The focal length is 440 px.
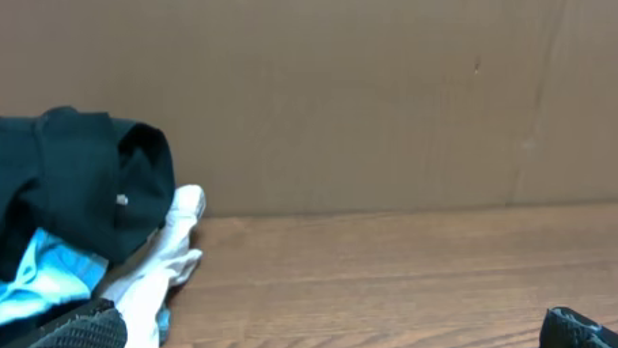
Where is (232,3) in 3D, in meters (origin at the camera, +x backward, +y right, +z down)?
(-0.515, -0.088, -0.198)

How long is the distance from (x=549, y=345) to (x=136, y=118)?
57.1 centimetres

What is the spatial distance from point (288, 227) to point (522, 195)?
0.363 m

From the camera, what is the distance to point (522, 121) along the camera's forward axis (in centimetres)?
60.8

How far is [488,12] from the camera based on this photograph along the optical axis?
0.533 meters

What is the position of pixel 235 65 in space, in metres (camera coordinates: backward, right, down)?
(-0.551, -0.090, -0.134)

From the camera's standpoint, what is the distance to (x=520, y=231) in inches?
23.76

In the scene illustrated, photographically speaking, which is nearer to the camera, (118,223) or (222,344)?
(118,223)

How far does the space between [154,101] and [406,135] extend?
1.104ft

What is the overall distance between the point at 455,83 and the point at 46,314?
0.509 meters

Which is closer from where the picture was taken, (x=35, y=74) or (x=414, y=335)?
(x=414, y=335)

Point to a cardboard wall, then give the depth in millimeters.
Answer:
(442, 59), 558 millimeters

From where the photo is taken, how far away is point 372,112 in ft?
1.930

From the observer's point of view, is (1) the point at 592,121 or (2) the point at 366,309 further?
(1) the point at 592,121

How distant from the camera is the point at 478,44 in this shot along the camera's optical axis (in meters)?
0.551

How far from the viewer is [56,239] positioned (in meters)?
0.352

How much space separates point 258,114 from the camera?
0.584 meters

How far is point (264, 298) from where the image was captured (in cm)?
48.1
